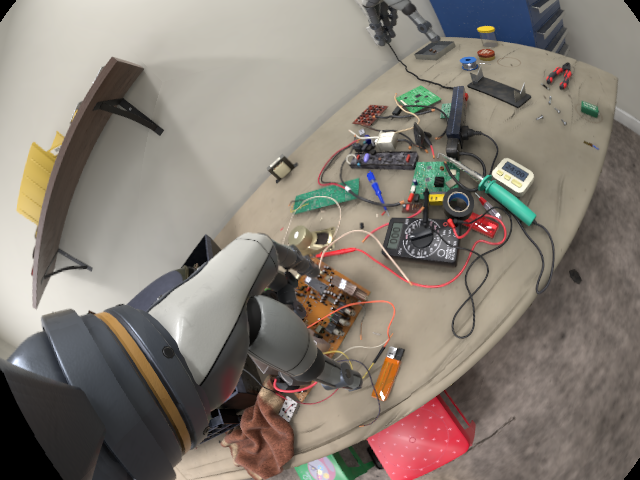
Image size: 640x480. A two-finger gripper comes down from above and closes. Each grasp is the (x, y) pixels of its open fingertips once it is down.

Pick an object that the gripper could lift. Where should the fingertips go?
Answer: [[376, 368], [404, 378]]

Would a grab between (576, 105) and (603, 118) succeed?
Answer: Yes

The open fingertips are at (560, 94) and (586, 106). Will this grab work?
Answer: No

